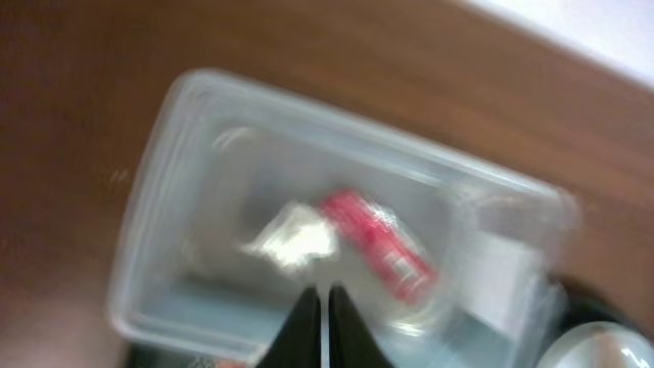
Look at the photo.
(1) Figure out the length of the red snack wrapper @ [364, 221]. Answer in cm.
Solution: 14.5 cm
(2) What would you say the width of the red snack wrapper @ [364, 221] is, in cm?
Solution: 4.8 cm
(3) Estimate depth: the red snack wrapper @ [364, 221]. Answer in cm.
Solution: 34.1 cm
